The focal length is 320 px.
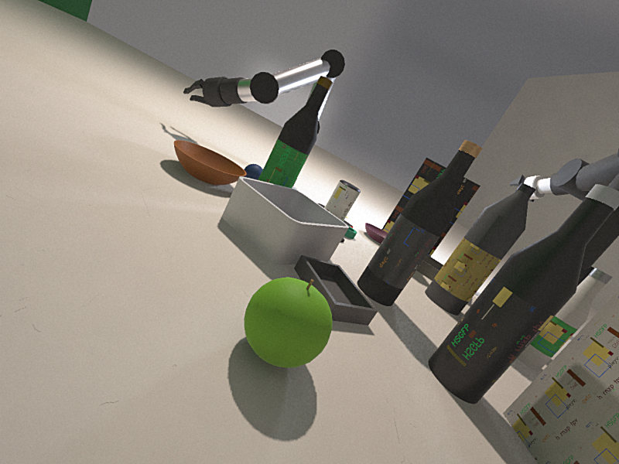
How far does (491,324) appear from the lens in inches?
15.18

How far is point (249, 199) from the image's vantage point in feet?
1.682

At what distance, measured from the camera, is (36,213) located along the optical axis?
0.323m

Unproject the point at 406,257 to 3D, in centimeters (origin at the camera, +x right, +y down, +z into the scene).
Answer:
(16.2, 4.3, 52.6)

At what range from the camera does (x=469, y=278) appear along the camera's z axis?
67.8 centimetres

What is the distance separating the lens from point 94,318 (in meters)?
0.247

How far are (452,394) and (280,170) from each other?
0.492 metres

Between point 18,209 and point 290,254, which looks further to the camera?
point 290,254

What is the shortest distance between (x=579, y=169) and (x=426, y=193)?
73.4cm

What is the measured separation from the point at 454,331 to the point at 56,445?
421 mm

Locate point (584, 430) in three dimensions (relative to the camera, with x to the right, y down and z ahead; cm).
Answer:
(29.5, 21.3, 33.9)

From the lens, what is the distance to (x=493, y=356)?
0.386 metres

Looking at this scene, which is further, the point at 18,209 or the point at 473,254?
the point at 473,254

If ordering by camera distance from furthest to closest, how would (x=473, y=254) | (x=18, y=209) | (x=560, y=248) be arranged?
(x=473, y=254)
(x=560, y=248)
(x=18, y=209)

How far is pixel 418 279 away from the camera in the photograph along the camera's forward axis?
0.825 m

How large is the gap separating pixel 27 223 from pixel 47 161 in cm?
17.3

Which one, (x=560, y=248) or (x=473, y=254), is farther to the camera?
(x=473, y=254)

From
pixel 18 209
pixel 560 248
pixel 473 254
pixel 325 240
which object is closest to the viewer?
pixel 18 209

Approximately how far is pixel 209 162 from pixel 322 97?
1.005 feet

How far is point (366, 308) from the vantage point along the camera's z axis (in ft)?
1.452

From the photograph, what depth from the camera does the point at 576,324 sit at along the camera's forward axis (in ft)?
1.996

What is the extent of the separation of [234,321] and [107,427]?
0.482 feet

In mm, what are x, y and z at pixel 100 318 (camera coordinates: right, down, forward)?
(-165, 68, 249)
